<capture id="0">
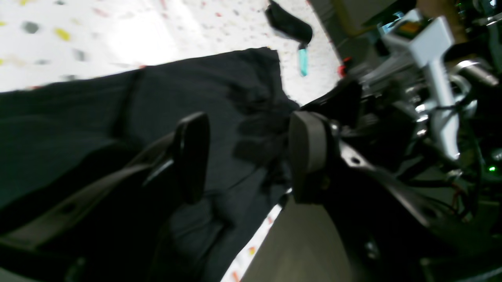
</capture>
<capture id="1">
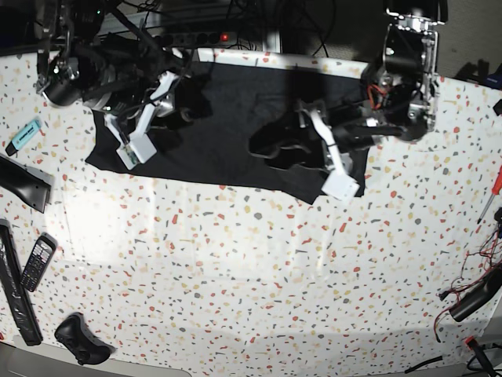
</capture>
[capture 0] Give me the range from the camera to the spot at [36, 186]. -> 12.9 centimetres or so.
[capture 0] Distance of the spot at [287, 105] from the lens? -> 34.9 centimetres from the camera.
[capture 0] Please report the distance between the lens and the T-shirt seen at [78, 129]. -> Maybe 15.5 centimetres.
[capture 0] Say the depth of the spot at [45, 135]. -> Maybe 13.8 centimetres.
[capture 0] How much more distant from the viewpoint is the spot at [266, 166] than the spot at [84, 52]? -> Looks like 9.2 centimetres.
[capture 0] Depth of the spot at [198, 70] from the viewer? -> It's 25.3 centimetres away.
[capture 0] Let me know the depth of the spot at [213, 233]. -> 19.5 centimetres, roughly.
